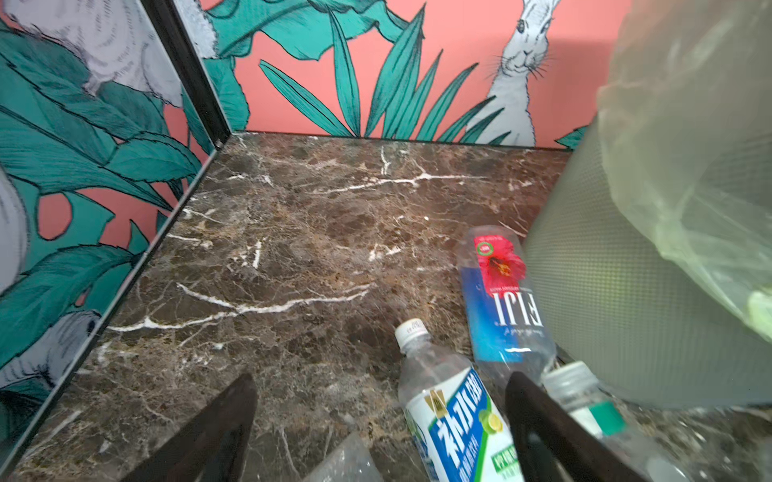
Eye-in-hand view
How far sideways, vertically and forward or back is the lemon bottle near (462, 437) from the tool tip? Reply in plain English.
Using the gripper's own axes, the move from the fingertips to the lemon bottle near (462, 437) is 6.1 centimetres to the right, 11.8 centimetres down and 4.7 centimetres forward.
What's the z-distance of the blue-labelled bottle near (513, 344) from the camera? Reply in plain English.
From where the picture was taken, the blue-labelled bottle near (513, 344) is about 23.0 centimetres away.
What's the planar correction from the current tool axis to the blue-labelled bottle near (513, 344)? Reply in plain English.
To line the gripper up with the blue-labelled bottle near (513, 344) in its own frame, it should move 11.7 centimetres to the right and 9.4 centimetres down.
